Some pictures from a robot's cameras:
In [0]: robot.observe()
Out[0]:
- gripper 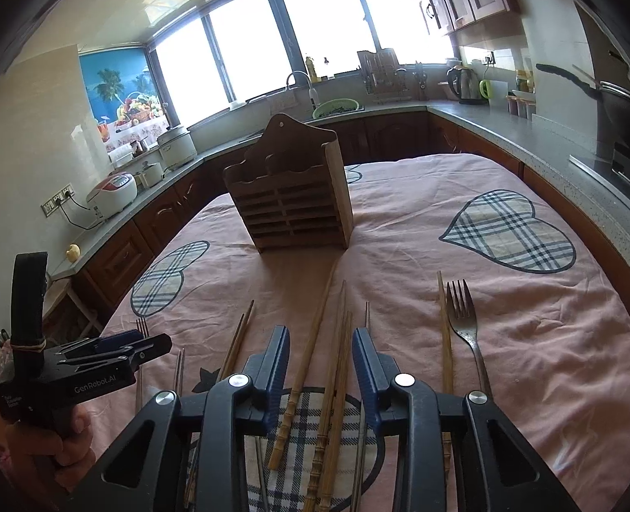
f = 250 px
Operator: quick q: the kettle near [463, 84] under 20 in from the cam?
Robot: No.
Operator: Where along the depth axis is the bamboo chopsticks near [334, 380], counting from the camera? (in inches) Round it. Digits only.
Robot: 7
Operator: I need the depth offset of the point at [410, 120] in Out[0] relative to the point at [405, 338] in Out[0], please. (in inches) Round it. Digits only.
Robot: 35
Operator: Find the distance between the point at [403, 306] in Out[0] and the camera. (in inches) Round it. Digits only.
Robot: 8
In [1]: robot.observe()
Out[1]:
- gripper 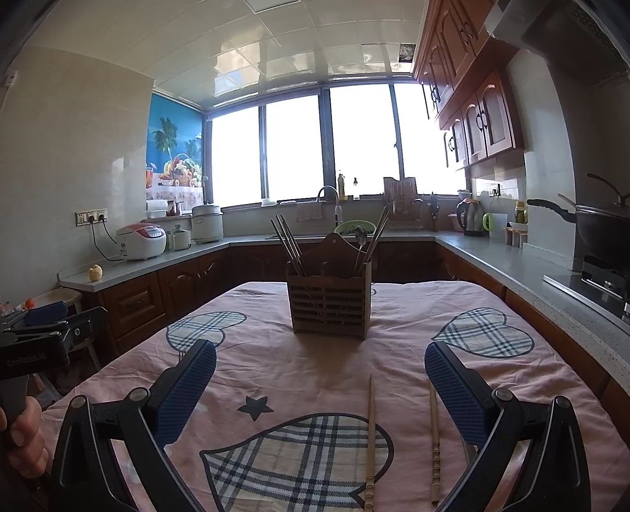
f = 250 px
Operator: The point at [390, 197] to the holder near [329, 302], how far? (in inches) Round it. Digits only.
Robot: 59
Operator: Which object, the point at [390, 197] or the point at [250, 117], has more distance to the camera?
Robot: point at [250, 117]
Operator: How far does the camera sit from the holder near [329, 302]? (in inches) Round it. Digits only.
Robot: 16
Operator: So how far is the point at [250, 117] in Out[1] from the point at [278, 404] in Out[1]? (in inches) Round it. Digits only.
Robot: 101
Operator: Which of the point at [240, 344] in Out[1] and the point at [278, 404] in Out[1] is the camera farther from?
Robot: point at [240, 344] in Out[1]
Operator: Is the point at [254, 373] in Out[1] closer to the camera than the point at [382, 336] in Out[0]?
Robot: No.
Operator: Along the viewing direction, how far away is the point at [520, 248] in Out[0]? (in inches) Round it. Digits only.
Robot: 8
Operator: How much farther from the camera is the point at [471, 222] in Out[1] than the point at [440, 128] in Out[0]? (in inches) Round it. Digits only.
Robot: 16
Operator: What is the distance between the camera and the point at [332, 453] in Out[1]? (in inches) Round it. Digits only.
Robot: 7
